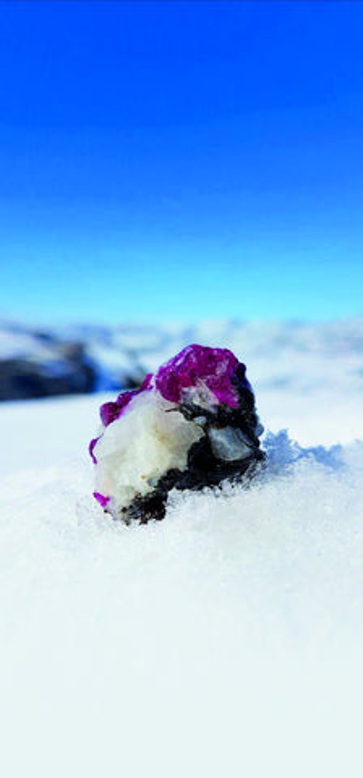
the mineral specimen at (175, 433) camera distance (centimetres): 15.8
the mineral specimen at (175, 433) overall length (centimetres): 4.5
